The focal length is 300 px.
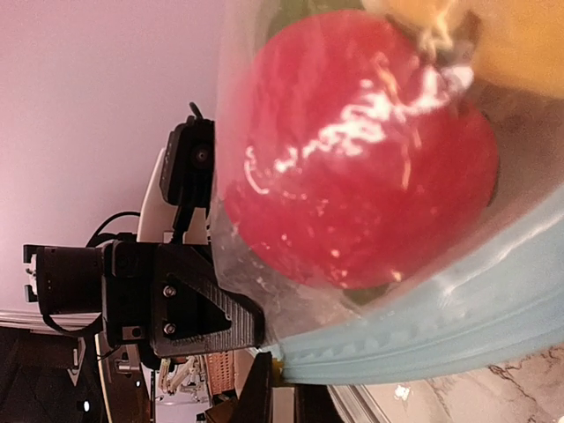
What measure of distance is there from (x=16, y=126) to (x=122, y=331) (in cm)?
56.3

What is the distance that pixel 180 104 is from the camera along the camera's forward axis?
52.5cm

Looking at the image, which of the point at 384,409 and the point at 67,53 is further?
the point at 67,53

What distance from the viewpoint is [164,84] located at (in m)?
0.51

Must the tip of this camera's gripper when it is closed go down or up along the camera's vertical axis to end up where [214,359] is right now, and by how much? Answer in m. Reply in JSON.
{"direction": "down", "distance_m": 0.371}

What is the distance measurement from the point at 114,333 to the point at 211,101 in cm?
47.5

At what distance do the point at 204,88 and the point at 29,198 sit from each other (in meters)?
0.43

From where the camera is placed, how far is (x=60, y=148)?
0.48 m

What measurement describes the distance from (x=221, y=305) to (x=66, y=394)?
4.42m

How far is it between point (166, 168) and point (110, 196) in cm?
44.1

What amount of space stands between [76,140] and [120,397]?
2.438 ft

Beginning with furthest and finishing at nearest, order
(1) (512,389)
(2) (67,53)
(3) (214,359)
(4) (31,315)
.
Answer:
(3) (214,359) → (4) (31,315) → (2) (67,53) → (1) (512,389)

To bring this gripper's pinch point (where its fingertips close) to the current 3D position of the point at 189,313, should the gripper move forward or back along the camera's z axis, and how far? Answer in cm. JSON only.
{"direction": "forward", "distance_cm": 6.6}

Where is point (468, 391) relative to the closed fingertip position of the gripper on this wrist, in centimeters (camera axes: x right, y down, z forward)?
(8.3, 3.0, 0.5)

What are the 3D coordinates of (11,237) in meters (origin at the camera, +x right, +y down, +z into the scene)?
(-0.581, 0.062, 0.489)

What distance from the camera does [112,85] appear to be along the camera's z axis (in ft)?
1.57

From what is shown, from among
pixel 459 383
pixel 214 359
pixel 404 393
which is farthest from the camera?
pixel 214 359

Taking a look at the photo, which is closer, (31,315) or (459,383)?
(459,383)

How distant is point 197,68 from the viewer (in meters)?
0.51

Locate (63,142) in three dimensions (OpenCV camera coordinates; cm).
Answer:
(-40.8, -12.9, 47.8)

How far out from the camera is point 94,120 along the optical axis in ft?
1.60

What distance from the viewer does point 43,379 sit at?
8.325 feet

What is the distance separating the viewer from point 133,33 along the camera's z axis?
461 mm

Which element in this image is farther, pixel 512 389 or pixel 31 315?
pixel 31 315

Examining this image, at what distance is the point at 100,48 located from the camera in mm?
450

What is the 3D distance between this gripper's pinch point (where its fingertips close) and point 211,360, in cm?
80.3

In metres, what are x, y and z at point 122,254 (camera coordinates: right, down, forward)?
(-0.085, 0.025, 0.153)
